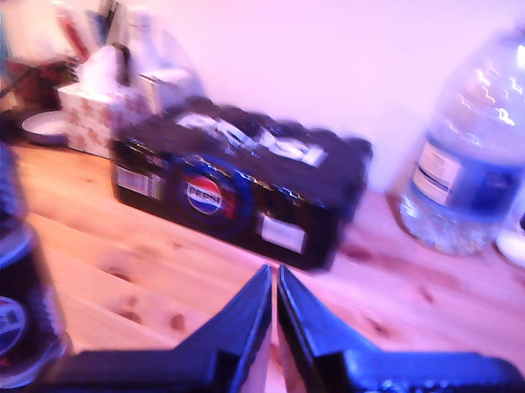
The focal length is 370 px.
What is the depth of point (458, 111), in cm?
51.4
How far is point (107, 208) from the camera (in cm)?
61.5
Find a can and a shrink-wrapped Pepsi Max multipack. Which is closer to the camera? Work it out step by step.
Can: at (34, 340), depth ≈ 25.0 cm
Shrink-wrapped Pepsi Max multipack: at (272, 187), depth ≈ 49.7 cm
Depths: 25.0 < 49.7
Answer: can
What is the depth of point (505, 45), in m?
0.48
